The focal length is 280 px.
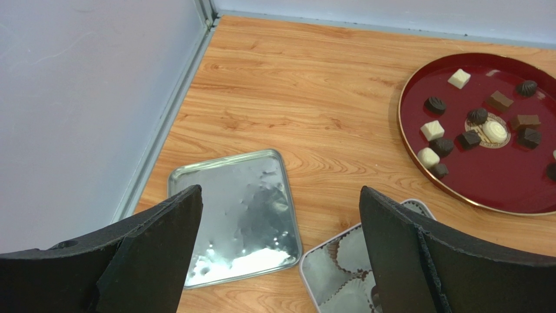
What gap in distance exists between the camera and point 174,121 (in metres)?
0.512

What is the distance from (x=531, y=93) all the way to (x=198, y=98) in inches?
23.42

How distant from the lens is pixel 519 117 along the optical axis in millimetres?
455

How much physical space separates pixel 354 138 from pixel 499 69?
310 mm

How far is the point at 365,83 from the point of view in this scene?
1.727ft

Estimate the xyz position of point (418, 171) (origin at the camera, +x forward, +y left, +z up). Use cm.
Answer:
(44.3, -21.6, -1.9)

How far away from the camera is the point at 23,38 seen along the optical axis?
303 mm

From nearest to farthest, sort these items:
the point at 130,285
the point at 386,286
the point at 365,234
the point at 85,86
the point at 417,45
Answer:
the point at 130,285
the point at 386,286
the point at 365,234
the point at 85,86
the point at 417,45

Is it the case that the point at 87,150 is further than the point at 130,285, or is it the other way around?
the point at 87,150

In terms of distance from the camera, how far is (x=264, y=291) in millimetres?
380

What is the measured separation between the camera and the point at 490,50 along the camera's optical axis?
21.57 inches

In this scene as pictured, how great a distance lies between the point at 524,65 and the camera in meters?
0.494

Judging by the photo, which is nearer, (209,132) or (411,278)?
(411,278)

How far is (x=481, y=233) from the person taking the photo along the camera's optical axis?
0.397m

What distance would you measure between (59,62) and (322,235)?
1.351 feet

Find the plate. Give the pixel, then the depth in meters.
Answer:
(496, 169), 0.433 meters

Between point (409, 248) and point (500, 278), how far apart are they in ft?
0.124

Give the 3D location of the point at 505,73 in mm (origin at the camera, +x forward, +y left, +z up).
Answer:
(511, -410, 157)
